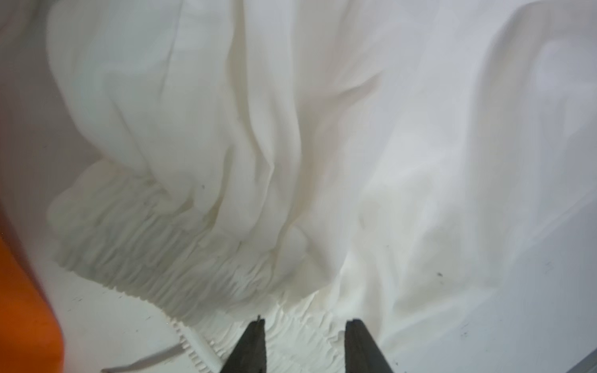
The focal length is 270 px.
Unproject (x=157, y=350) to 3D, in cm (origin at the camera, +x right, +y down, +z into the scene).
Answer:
(-7.7, 8.4, 15.1)

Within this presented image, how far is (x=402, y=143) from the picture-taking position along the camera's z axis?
15.2 centimetres

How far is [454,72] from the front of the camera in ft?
0.49

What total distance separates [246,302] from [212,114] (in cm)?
8.5

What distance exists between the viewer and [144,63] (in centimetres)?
11.8

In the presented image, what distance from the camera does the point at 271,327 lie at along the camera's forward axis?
0.14 meters

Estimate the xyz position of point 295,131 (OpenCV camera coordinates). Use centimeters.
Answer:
(-0.1, -2.6, 13.6)

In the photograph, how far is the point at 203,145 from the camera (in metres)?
0.13

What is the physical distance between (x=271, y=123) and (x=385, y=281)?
11.3cm

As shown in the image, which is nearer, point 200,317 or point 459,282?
point 200,317

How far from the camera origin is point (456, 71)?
15.1 centimetres

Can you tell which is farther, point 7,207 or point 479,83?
point 479,83

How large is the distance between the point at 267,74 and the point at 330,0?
44 millimetres

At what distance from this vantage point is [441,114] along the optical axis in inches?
6.06

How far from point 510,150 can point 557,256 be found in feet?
0.33

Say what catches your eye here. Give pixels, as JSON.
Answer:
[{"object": "gathered elastic waistband", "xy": [187, 251]}]

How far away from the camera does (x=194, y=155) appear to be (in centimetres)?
13.0

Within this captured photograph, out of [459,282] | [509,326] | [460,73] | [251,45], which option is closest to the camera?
[251,45]
